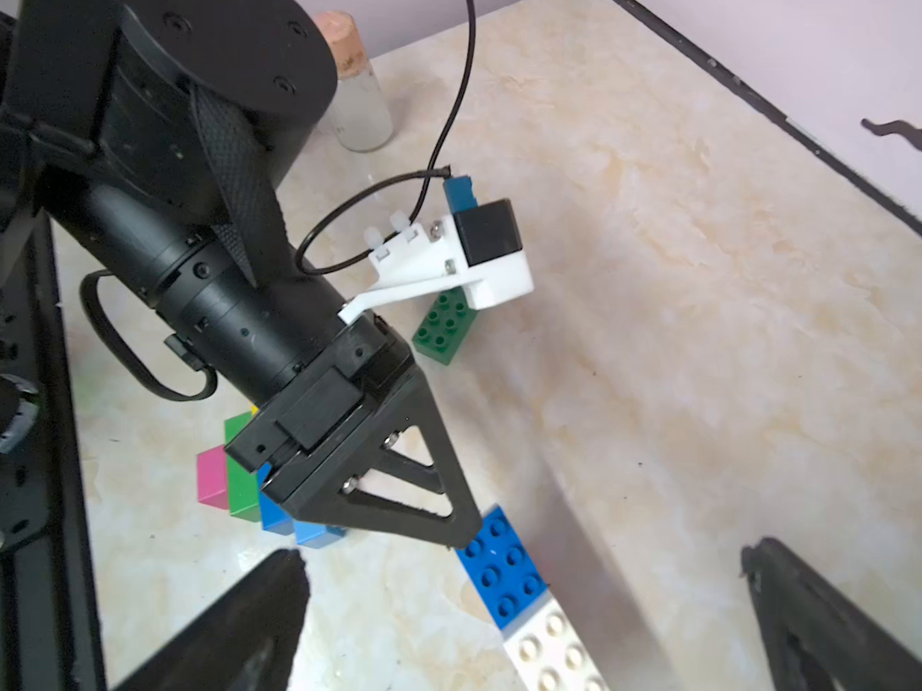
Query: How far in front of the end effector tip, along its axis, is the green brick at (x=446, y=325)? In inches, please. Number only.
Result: 10.7
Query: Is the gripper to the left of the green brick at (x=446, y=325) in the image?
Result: no
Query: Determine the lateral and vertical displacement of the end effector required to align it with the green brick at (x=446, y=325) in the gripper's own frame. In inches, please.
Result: left 2.7, then down 3.5
